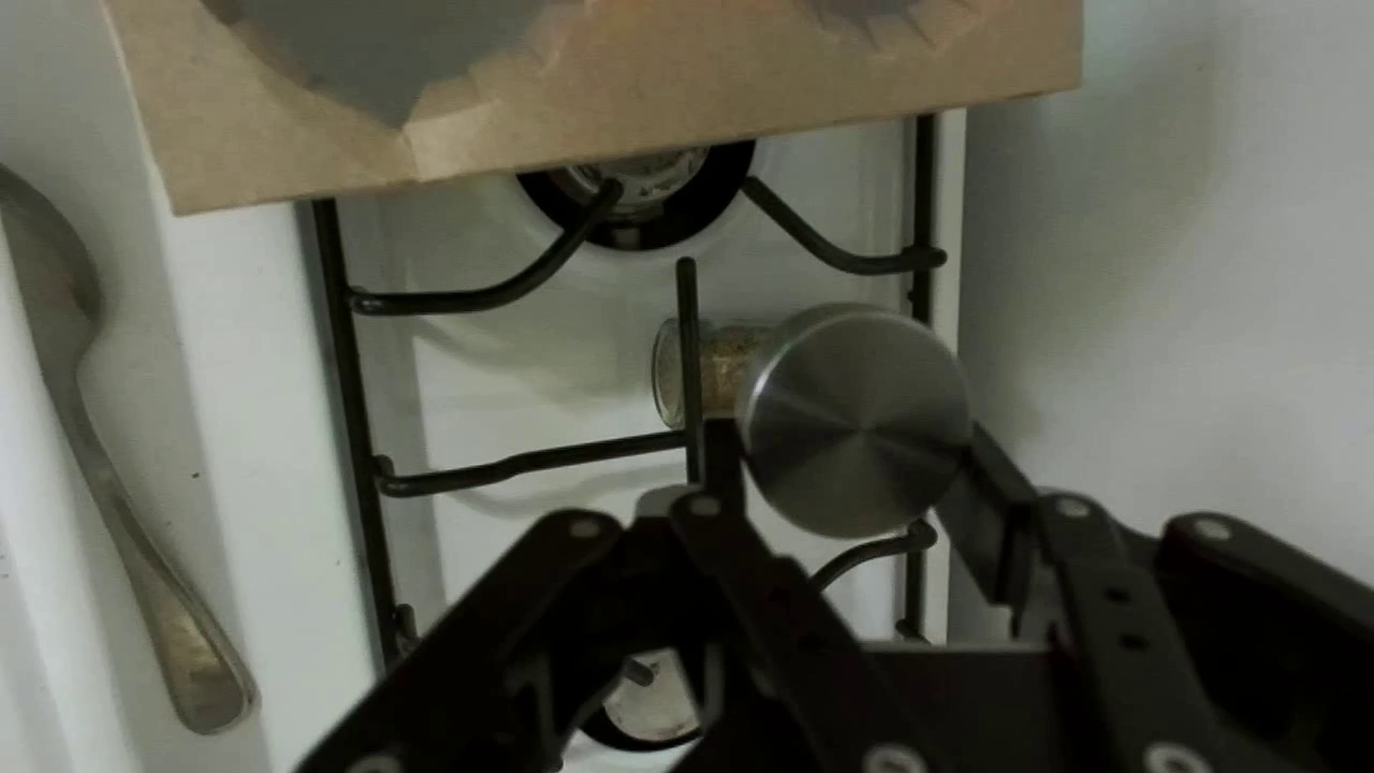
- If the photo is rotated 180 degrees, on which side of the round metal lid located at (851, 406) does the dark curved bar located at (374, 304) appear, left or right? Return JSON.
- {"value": "right"}
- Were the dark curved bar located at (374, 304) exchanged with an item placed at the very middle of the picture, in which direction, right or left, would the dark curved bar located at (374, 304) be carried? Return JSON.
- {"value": "right"}
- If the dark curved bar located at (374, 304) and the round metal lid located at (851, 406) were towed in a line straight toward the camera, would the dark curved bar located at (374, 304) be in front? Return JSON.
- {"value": "no"}
